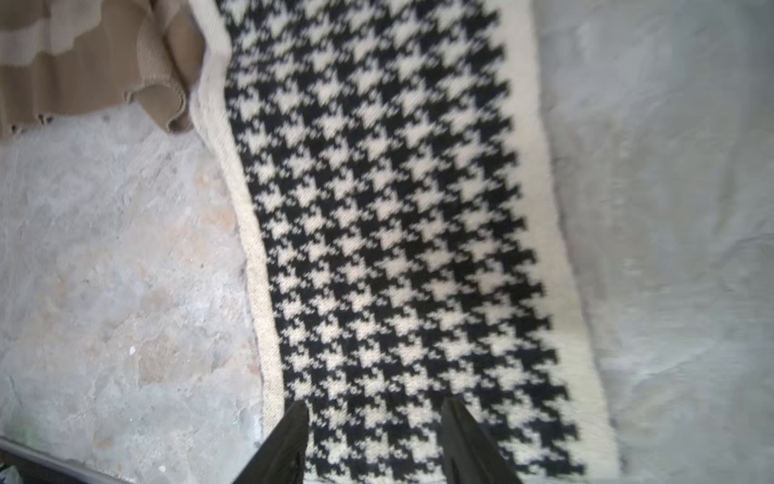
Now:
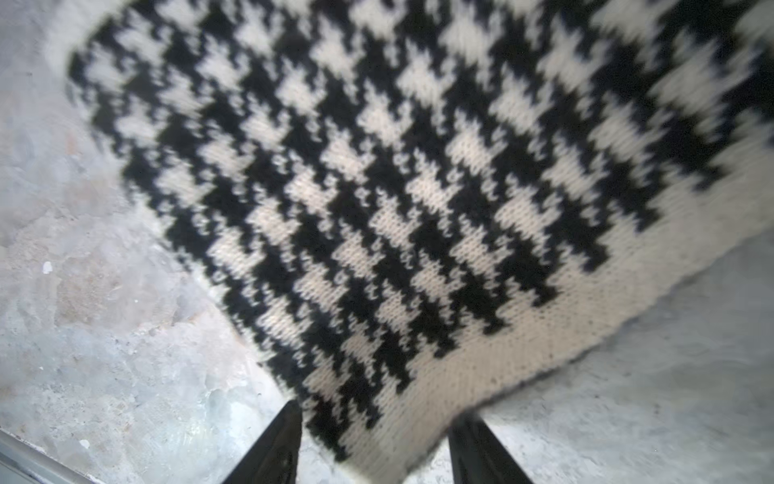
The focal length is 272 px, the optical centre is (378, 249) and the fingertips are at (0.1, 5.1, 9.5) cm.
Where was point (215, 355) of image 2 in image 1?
[240, 385]
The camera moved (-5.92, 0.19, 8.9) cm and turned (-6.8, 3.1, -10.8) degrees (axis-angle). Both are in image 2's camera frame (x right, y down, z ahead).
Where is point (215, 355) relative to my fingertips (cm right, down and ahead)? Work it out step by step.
In image 1: (240, 385)
Lens distortion: small, but non-square pixels can throw off triangulation
Depth ≈ 14.9 cm
Right of the camera ≈ -8.9 cm
Down from the camera ≈ 5.4 cm
Offset = (right, down, depth) - fingertips = (-8.9, 5.4, 14.9) - (0.1, 5.1, 9.5) = (-9.0, 0.3, 5.4) cm
Is that point where the fingertips would close? no
